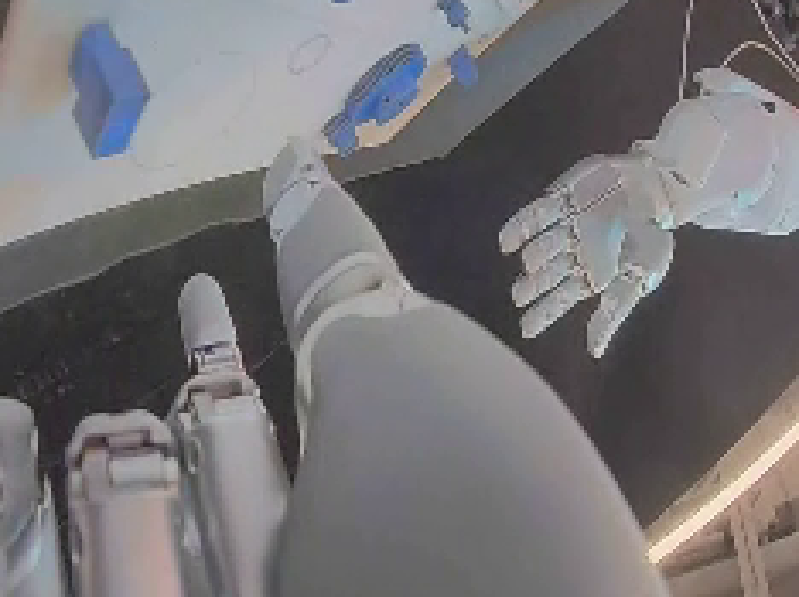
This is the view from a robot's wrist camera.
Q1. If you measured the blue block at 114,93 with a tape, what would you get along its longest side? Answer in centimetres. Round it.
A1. 3

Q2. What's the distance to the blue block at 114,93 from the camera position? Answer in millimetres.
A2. 102

